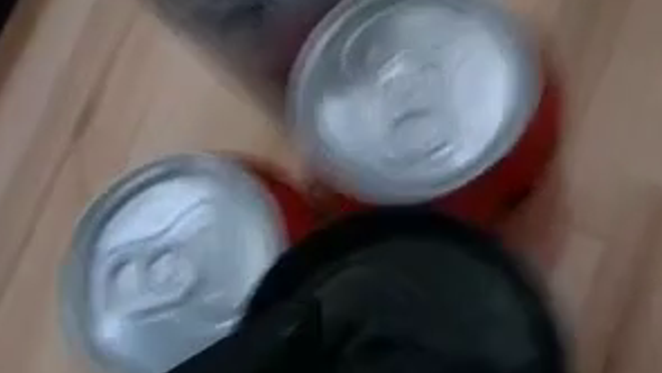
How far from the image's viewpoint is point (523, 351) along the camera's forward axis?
10.4 centimetres

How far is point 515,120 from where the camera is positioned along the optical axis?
5.78 inches

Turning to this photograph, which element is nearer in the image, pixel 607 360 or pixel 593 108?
pixel 607 360

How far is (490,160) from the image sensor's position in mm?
146

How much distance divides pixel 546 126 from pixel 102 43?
24.4 centimetres

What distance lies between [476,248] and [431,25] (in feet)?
0.215

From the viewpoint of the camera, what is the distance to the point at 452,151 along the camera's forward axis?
14.8cm

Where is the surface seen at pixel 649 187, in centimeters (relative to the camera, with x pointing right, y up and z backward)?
(11.5, 0.0, -24.9)

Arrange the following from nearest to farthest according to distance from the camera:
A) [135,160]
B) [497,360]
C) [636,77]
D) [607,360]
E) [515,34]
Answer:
[497,360]
[515,34]
[607,360]
[636,77]
[135,160]

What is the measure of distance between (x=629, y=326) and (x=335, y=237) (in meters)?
0.162

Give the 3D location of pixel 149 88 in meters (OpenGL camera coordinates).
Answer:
(-0.077, 0.042, -0.329)

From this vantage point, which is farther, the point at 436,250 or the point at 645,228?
the point at 645,228

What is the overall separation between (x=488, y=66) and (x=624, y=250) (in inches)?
5.00

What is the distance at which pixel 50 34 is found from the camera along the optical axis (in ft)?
1.166

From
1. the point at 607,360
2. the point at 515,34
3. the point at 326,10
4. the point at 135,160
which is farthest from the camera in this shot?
the point at 135,160

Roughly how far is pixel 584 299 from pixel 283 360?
18.6 cm

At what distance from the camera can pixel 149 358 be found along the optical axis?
0.159 meters

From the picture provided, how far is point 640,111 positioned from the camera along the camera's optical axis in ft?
0.844

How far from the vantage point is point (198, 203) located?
0.165m

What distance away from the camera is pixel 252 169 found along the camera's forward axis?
6.49 inches

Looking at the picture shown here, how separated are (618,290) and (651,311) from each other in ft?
0.043

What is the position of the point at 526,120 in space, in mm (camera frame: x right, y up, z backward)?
(40, 14, -147)

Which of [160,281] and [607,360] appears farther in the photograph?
[607,360]
